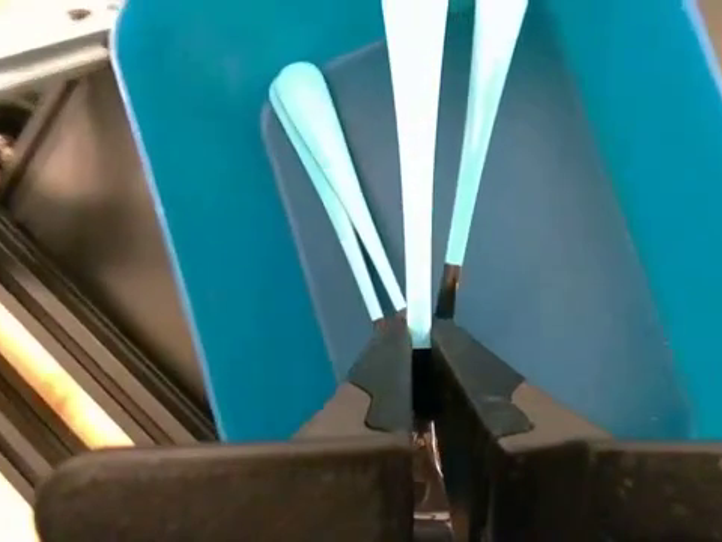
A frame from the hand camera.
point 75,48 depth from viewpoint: 19 cm.
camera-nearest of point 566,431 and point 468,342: Point 566,431.
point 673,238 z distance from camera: 13 cm.
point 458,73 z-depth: 17 cm.
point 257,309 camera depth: 16 cm.
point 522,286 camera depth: 17 cm.
